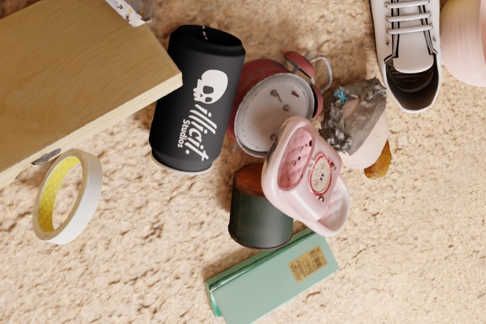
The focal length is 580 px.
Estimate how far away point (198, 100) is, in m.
0.58
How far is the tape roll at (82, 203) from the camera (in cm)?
57.3
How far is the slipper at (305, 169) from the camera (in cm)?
68.8
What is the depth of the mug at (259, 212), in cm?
74.6
